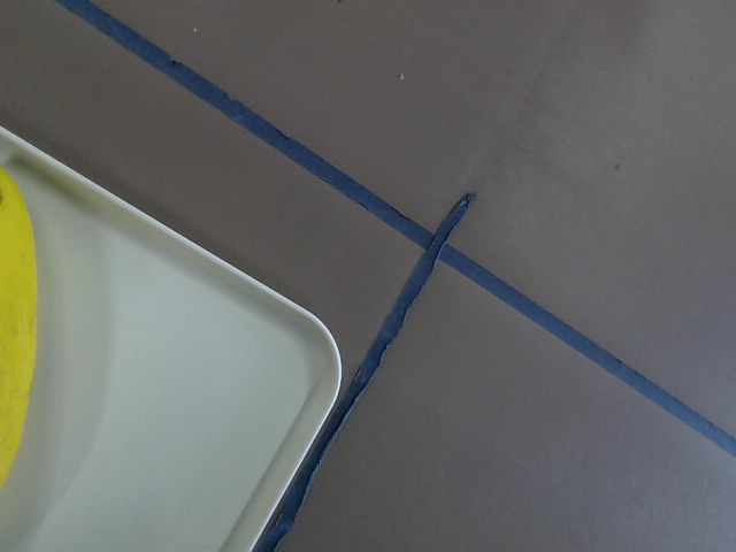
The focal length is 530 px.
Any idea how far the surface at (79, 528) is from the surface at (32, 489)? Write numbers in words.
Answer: one inch
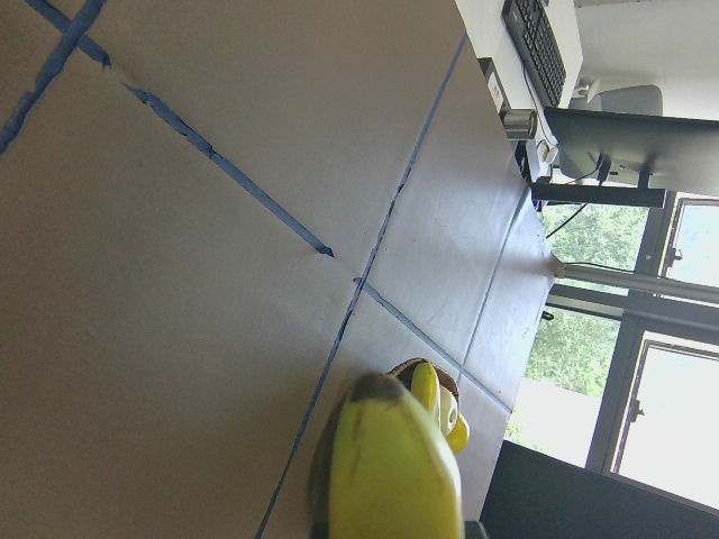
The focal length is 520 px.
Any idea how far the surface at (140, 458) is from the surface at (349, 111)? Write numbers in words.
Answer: fifteen inches
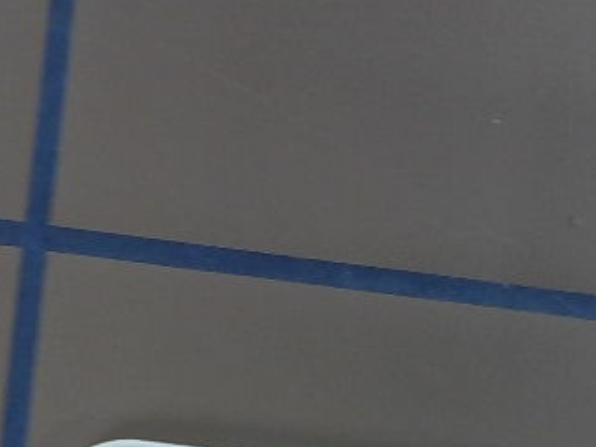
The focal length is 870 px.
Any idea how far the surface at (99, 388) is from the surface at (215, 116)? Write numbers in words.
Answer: four inches
